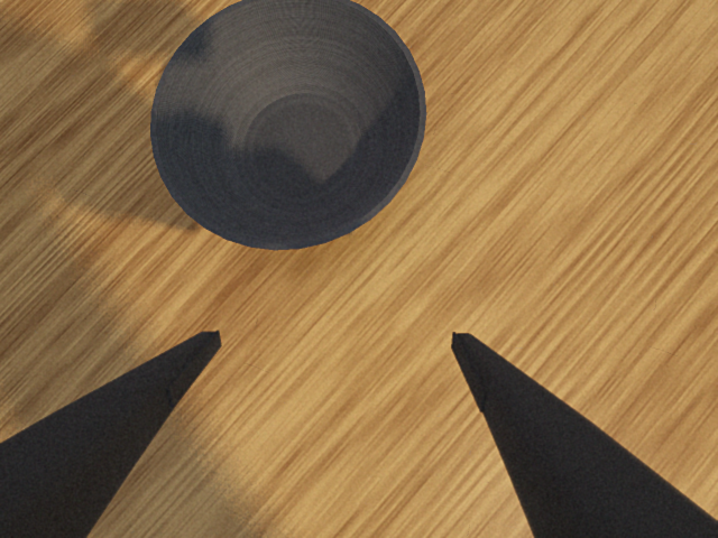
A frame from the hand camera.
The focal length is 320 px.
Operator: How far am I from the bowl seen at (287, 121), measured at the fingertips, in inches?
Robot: 5.5
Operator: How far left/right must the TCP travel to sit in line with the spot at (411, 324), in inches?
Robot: 1.4 right
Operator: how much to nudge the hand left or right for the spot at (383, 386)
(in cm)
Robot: 2.0 right
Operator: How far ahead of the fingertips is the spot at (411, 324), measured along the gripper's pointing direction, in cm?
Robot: 5.9
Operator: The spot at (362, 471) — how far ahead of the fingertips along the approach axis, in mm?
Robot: 27
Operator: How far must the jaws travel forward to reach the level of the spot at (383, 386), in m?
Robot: 0.045
